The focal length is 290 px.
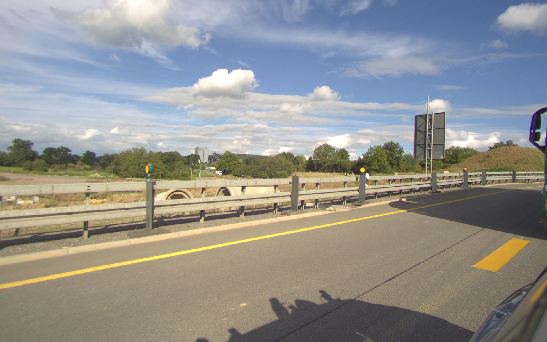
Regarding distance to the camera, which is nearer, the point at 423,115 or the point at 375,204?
the point at 375,204

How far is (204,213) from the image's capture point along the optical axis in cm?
913

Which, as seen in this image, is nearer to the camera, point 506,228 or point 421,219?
point 506,228

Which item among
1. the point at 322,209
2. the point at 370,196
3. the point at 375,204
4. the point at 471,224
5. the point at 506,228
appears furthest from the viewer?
the point at 370,196

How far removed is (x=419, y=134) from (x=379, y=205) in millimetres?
11392

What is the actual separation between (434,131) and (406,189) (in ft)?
15.3

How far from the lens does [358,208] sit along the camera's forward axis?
10.7m

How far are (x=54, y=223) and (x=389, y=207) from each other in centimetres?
1025

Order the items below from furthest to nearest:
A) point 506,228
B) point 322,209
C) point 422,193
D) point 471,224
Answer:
point 422,193 → point 322,209 → point 471,224 → point 506,228

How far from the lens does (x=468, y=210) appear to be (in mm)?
10350

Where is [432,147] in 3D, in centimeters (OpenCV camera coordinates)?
(1083, -154, 1976)

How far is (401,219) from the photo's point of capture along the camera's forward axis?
856 cm

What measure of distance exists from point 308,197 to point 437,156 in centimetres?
1385

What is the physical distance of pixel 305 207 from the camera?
10.5 metres

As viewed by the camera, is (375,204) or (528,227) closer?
(528,227)

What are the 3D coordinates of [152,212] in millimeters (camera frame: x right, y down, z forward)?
(-2581, 847, 6129)

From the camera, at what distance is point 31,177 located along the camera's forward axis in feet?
211

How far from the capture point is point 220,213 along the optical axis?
916 centimetres

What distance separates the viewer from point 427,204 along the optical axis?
1204 centimetres

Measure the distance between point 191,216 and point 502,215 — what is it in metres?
9.67

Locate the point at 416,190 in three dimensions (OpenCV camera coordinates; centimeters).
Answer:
(869, 112, 1764)

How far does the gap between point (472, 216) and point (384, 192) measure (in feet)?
24.7

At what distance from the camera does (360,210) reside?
1030cm
